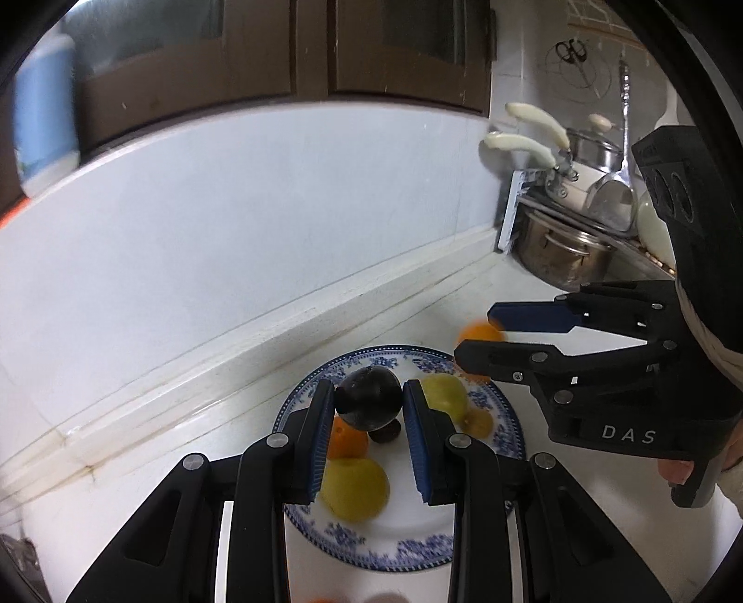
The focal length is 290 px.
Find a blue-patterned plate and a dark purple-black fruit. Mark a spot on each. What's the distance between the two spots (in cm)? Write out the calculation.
Blue-patterned plate: at (411, 536), depth ≈ 15.7 cm
Dark purple-black fruit: at (370, 396), depth ≈ 10.8 cm
Gap across the image ≈ 13.2 cm
Depth gap = 15.7 - 10.8 = 4.9 cm
Total distance = sqrt(gap across the image^2 + depth gap^2) = sqrt(13.2^2 + 4.9^2) = 14.1 cm
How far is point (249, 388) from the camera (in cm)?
26.9
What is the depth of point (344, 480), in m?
0.16
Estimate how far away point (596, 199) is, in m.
0.30
